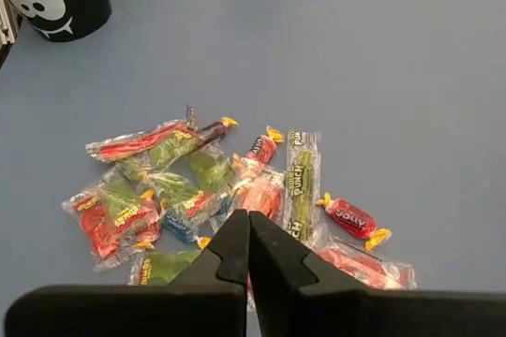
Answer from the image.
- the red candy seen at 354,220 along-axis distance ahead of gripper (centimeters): 9.4
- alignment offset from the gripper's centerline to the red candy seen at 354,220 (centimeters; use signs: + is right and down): +8.4, +5.4
